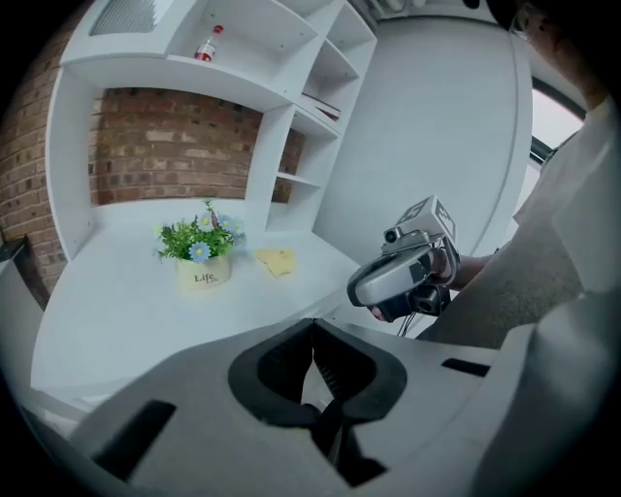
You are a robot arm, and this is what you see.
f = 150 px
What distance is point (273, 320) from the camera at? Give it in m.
0.29 meters
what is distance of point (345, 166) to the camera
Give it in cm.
93 centimeters
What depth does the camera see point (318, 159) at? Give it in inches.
27 inches
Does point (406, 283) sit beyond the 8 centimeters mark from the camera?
Yes
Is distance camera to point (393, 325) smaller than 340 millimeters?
No
